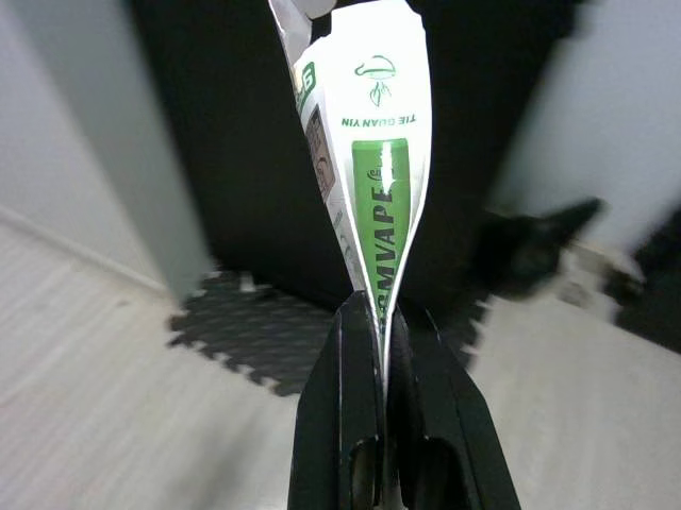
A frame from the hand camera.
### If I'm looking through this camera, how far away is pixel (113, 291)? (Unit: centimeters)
94.0 centimeters

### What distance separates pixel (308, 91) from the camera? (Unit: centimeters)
12.2 centimeters

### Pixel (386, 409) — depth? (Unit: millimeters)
82 millimeters

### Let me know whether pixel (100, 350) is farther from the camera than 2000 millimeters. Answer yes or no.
no

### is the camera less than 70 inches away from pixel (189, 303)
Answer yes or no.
yes

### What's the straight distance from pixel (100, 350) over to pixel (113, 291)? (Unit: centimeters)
13.4 centimeters

